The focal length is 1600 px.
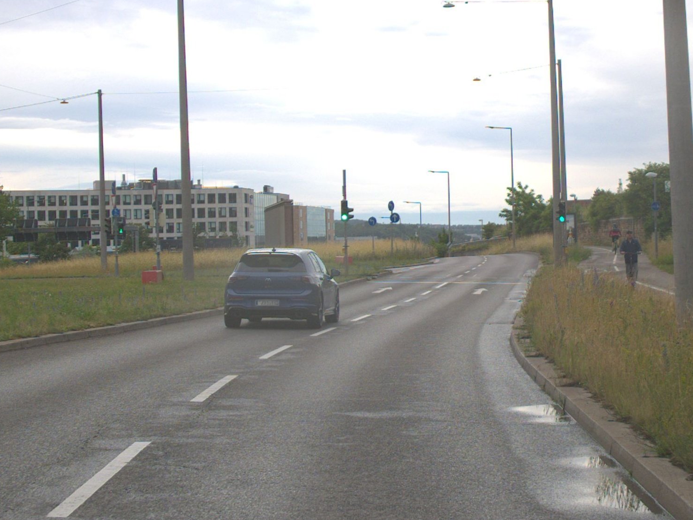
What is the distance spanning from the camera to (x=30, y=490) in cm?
913

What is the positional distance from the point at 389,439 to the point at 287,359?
7.35 meters

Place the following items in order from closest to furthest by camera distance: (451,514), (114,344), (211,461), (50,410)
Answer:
(451,514) → (211,461) → (50,410) → (114,344)

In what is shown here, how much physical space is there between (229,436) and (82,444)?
1.05 metres

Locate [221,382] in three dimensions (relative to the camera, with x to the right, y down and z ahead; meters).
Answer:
(-1.23, 1.19, 15.71)

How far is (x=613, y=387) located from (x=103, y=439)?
4.51 metres

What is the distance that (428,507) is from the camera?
874 cm

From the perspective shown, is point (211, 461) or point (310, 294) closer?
point (211, 461)

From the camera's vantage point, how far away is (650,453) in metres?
10.1

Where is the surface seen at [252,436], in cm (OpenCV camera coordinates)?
(-68, 127, 1159)

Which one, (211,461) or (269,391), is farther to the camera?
(269,391)

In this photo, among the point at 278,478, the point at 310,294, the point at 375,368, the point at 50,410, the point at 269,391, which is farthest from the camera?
the point at 310,294

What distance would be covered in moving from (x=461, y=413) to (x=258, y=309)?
1471 centimetres

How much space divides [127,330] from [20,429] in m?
13.3

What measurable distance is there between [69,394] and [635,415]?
533 centimetres

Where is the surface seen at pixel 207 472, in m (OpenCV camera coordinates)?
(-0.86, 1.31, 9.92)

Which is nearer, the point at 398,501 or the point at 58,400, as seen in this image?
the point at 398,501

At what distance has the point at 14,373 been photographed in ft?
54.7

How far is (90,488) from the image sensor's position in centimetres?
925

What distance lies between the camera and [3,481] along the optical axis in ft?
31.4

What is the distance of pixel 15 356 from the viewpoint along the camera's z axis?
18.9 m

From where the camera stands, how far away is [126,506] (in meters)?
8.64

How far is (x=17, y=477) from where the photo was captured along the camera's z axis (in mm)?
9659
